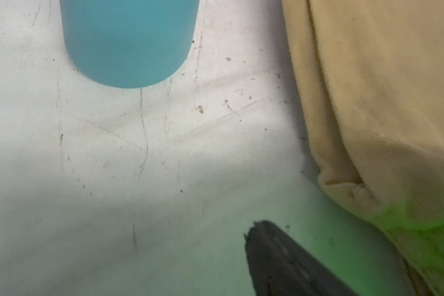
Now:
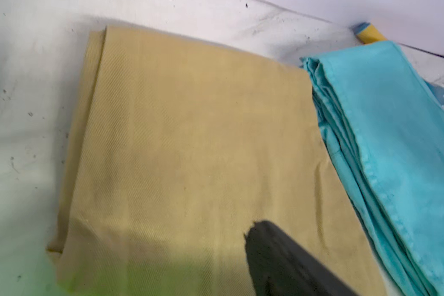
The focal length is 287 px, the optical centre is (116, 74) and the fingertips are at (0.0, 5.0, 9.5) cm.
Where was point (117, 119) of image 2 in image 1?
[356, 33]
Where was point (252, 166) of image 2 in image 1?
out of view
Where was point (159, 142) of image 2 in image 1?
[425, 55]
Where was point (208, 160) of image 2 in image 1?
out of view
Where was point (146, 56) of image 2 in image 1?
out of view
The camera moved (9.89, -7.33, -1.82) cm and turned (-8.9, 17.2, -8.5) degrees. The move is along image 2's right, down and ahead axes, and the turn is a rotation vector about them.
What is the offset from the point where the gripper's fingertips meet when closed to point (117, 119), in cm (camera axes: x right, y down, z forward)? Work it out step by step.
Match in image 1: (356, 33)
Lens distortion: small
Corrected for the turn = (356, 33) rotated by (8.9, -17.2, 8.5) degrees = (245, 23)
Parallax in x = 245 - 117 = 128 px
Pixels from centre = 245 - 116 = 129 px
Depth = (focal length × move right - pixels from centre × move ahead) / parallax = (287 × 9.89 - 129 × (-1.82)) / 128 = (2838.43 - (-234.78)) / 128 = 3073.21 / 128 = 24.0 cm
Right of the camera ≈ 0.1 cm
Down from the camera ≈ 3.6 cm
From the fingertips = (right, down, depth) - fingertips = (0.1, 3.6, 24.0) - (0.0, 5.0, 9.5) = (0.1, -1.4, 14.5) cm
Would closing now pinch that exact spot? no
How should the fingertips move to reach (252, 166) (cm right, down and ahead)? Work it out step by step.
Match in image 1: out of view, so can't triangulate
Estimated depth ≈ 25.7 cm
Right of the camera ≈ 12.3 cm
Down from the camera ≈ 7.7 cm
From the fingertips = (right, down, depth) - fingertips = (12.3, 7.7, 25.7) - (0.0, 5.0, 9.5) = (12.3, 2.7, 16.2) cm
Would closing now pinch that exact spot? no
